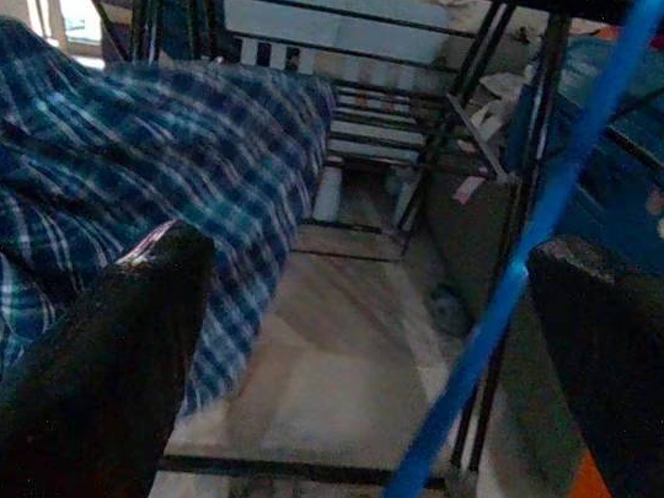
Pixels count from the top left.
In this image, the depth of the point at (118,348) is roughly 6.3 centimetres.
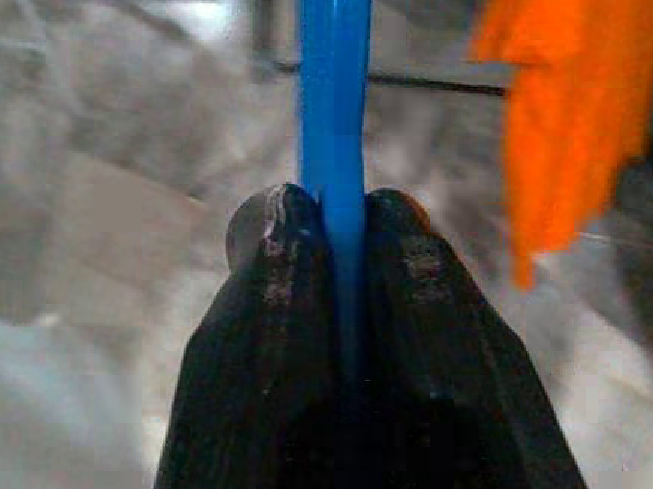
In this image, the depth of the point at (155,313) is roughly 82.3 centimetres.
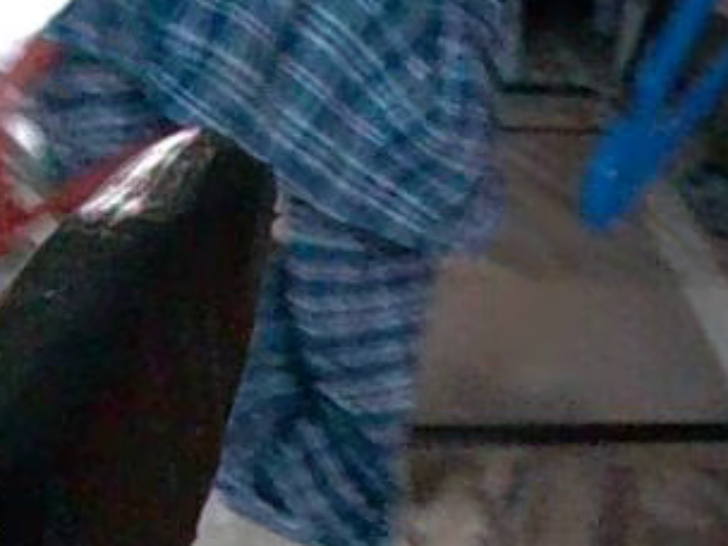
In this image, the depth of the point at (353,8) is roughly 35.1 centimetres.
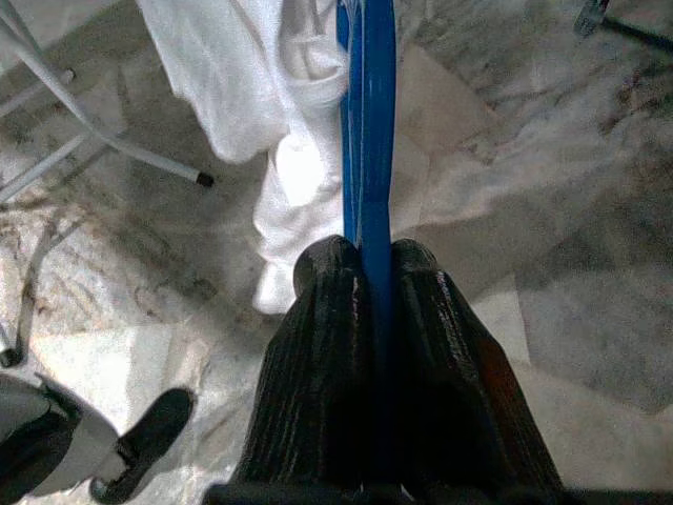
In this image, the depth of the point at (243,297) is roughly 73.9 centimetres.
